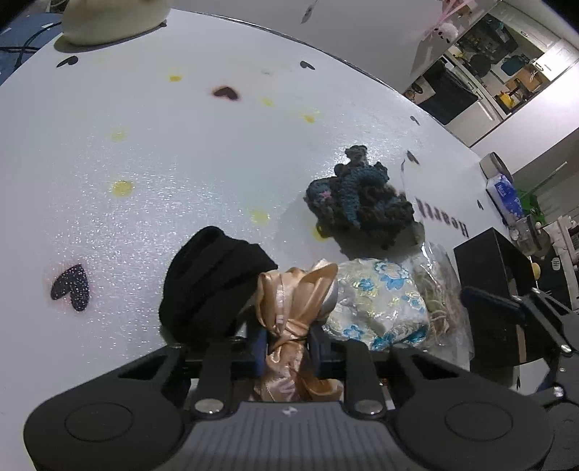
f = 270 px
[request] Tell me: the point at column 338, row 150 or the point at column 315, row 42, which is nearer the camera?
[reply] point at column 338, row 150
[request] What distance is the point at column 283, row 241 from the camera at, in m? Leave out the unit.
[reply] 0.204
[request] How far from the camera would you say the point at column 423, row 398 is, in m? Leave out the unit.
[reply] 0.057
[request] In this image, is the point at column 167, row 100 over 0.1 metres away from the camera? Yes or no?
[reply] Yes.
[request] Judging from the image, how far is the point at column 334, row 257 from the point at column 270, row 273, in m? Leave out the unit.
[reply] 0.088
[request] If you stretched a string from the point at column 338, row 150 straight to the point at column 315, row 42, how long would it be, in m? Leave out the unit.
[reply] 0.923
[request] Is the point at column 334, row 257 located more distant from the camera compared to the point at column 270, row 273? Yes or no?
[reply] Yes.
